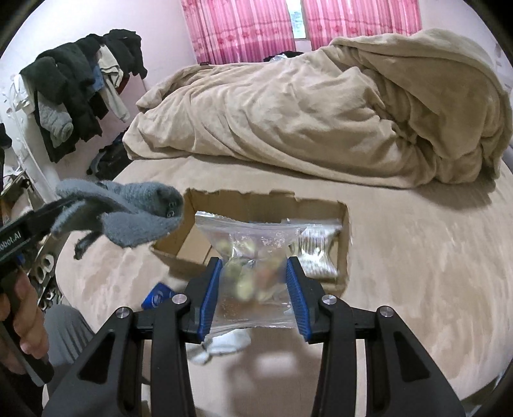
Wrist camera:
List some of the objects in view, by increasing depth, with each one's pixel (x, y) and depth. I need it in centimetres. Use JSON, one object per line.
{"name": "blue packet", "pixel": [161, 292], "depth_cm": 24.3}
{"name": "cardboard box", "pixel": [187, 251], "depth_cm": 30.4}

